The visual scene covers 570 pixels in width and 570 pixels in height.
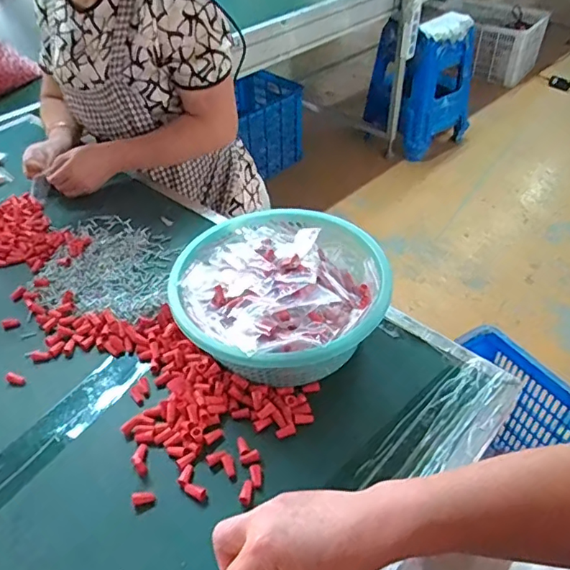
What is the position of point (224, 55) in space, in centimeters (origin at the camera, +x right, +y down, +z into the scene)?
(-10.7, -40.6, 94.8)

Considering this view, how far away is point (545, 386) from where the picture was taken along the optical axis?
117.5 cm

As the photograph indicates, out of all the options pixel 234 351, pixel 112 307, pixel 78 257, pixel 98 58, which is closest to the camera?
pixel 234 351

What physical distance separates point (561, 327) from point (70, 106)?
4.979 feet

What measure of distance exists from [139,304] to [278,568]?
19.06 inches

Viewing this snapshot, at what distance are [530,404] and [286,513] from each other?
105.7cm

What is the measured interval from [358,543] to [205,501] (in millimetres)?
255

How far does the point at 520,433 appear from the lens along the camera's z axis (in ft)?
4.281

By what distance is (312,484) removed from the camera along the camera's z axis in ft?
1.882

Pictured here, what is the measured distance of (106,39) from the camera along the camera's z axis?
0.951 meters

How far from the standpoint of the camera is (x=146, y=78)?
0.953m

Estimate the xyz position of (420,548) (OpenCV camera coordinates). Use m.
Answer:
(0.091, 0.177, 0.354)

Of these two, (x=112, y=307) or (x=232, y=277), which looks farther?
(x=112, y=307)

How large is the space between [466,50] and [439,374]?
80.54 inches

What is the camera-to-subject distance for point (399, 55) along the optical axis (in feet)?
7.352

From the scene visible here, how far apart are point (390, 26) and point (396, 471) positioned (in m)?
2.120

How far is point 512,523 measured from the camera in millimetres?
360

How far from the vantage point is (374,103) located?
104.38 inches

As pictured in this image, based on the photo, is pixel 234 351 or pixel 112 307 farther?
pixel 112 307

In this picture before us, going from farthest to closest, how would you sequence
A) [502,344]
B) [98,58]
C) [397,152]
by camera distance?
[397,152] → [502,344] → [98,58]

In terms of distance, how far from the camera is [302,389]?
65.6cm

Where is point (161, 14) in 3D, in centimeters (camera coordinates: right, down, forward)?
(-21.1, -46.1, 91.2)

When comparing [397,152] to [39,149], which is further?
[397,152]
